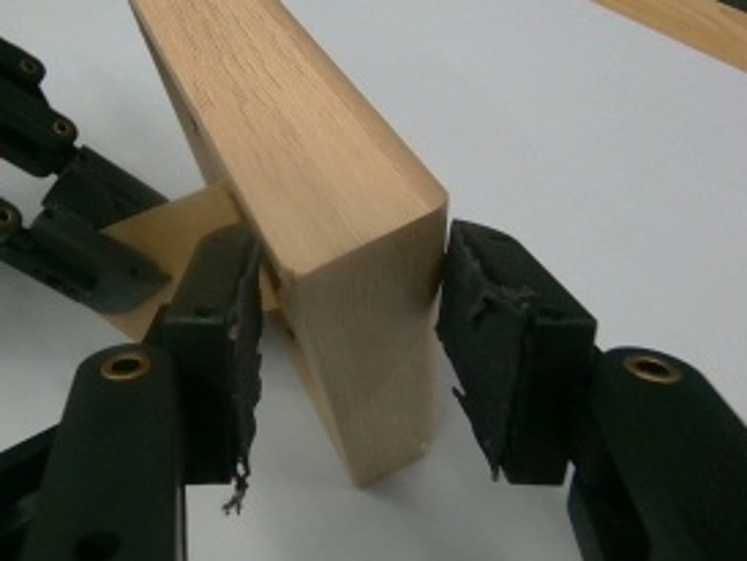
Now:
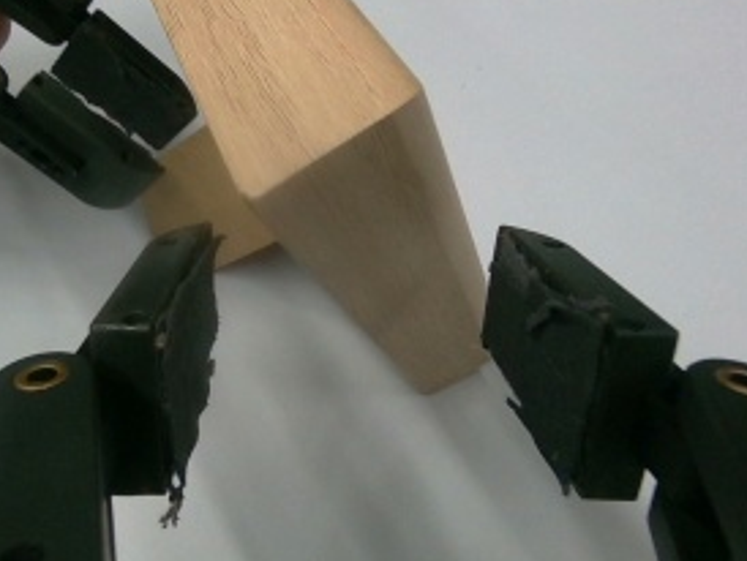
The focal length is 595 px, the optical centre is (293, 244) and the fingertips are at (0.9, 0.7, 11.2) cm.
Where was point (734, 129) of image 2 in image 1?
[657, 186]
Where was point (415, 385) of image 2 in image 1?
[356, 479]
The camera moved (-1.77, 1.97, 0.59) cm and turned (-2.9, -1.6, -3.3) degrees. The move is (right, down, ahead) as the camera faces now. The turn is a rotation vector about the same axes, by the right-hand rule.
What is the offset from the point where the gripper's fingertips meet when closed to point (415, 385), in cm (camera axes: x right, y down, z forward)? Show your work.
Same point in image 1: (356, 479)
Lens distortion: small
Corrected for the turn = (356, 479) rotated by (2.9, 1.6, 3.3) degrees = (359, 449)
Parallax in y = 449 - 385 = 64 px
Pixels from centre = 449 - 244 = 205 px
Depth = (focal length * move down - pixels from centre * move ahead) / parallax = (595 * 1.97 - 205 * 0.59) / 64 = (1172.15 - 120.95) / 64 = 1051.2 / 64 = 16.4 cm
Right of the camera = (x - centre x) * depth / focal length = (415 - 293) * 16.4 / 595 = 3.4 cm
Down from the camera = (y - centre y) * depth / focal length = (385 - 244) * 16.4 / 595 = 3.9 cm
Offset = (right, down, depth) - fingertips = (3.4, 3.9, 16.4) - (0.9, 0.7, 11.2) = (2.5, 3.2, 5.2) cm
Would the fingertips close on that exact spot? no
